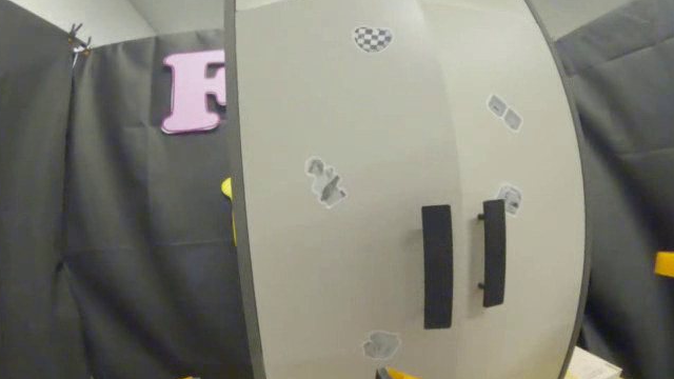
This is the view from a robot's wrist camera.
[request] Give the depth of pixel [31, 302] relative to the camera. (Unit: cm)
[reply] 54.3 cm
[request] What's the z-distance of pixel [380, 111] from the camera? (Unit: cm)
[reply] 41.3 cm
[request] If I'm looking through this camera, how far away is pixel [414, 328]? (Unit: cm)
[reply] 39.4 cm
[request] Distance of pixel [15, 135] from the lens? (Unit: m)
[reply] 0.607 m
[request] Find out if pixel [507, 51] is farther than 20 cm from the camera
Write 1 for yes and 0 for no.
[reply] 1
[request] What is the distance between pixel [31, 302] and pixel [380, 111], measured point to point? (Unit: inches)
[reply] 37.0 in
